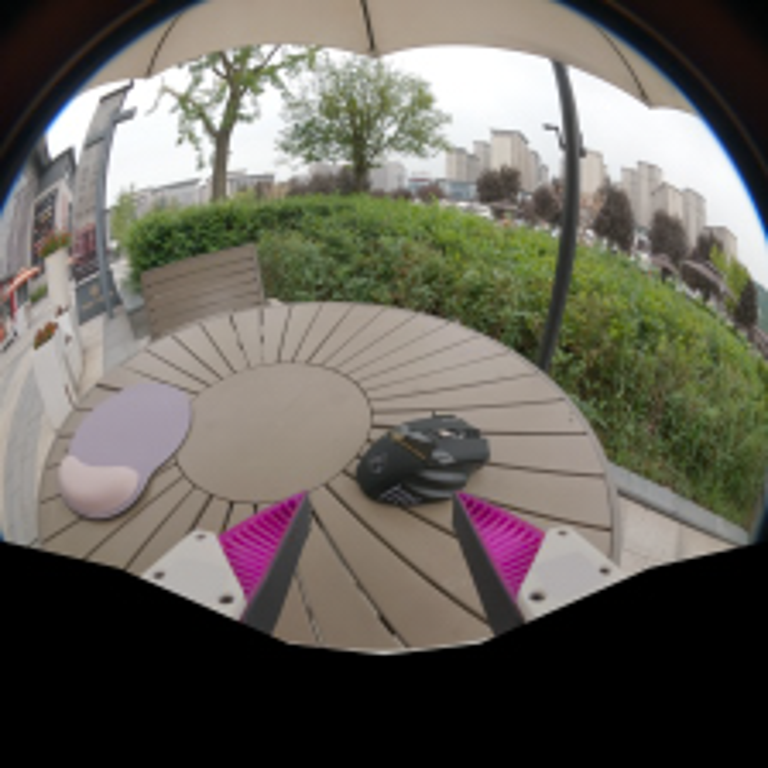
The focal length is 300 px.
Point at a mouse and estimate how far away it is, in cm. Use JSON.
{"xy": [423, 461], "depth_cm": 24.7}
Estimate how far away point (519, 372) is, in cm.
44.0
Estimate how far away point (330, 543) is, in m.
0.213
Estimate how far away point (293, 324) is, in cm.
56.1
